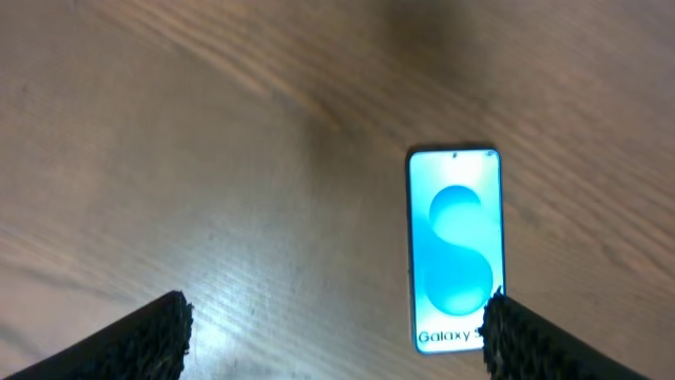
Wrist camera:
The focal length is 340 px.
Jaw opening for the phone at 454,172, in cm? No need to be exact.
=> roughly 7 centimeters
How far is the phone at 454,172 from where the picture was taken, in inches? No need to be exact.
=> roughly 10 inches
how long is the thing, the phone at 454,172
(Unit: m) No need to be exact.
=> roughly 0.16 meters
